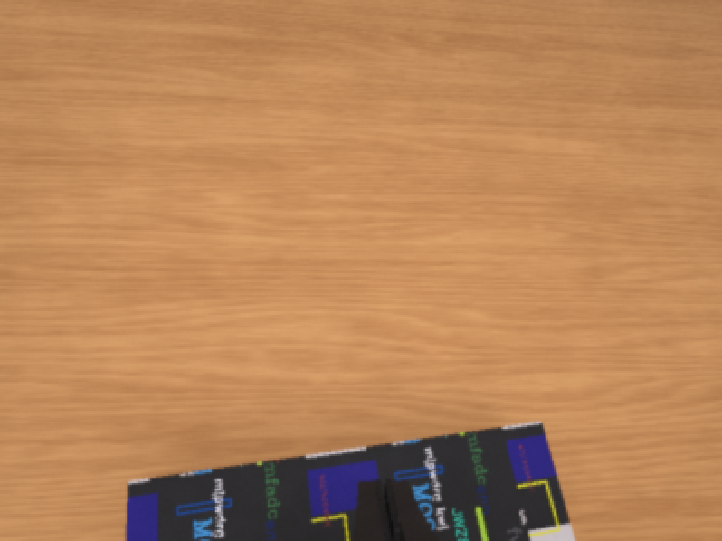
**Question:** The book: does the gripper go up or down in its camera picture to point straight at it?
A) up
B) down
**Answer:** B

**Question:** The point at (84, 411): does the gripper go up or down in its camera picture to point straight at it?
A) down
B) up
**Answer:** B

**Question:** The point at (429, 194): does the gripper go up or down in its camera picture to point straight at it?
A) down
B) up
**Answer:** B

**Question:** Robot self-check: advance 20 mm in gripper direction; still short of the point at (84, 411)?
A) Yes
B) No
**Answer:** A

